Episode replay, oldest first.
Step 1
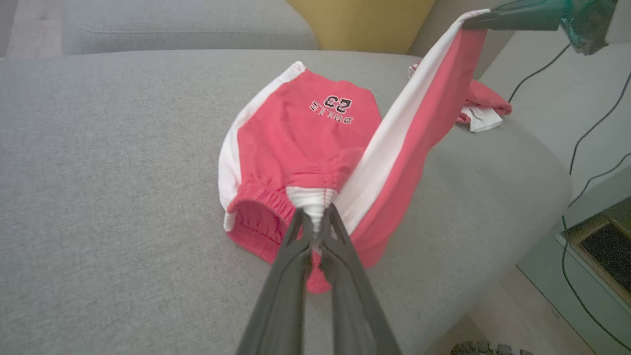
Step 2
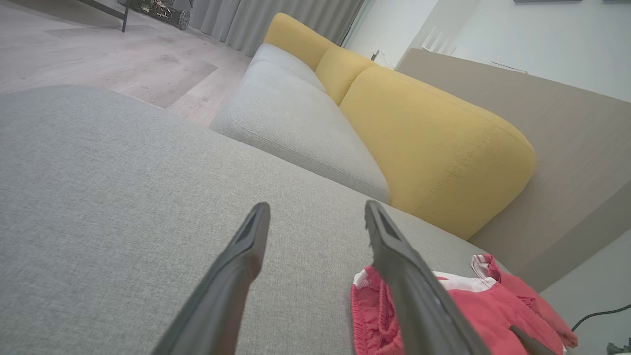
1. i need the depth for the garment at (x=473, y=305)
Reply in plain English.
The garment at (x=473, y=305) sits about 13.2 in away.
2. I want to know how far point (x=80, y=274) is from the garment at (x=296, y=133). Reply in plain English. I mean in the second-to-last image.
Best guess: 8.5 in.
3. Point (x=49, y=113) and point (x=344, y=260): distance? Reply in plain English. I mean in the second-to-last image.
Approximately 12.8 in.
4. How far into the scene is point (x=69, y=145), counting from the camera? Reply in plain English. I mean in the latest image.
Roughly 9.3 in from the viewpoint.
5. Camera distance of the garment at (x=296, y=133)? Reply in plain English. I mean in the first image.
Maybe 10.7 in.
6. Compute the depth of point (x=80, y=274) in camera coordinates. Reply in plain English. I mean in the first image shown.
6.2 in or so.
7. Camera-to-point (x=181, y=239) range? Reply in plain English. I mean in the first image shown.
Somewhere near 7.4 in.
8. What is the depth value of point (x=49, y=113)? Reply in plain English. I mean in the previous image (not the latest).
It's roughly 8.8 in from the lens.
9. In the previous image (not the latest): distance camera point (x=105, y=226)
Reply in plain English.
The depth is 7.0 in.
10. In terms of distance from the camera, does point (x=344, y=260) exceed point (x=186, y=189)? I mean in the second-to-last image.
no
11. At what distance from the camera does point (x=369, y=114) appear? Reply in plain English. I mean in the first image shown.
Looks like 13.2 in.
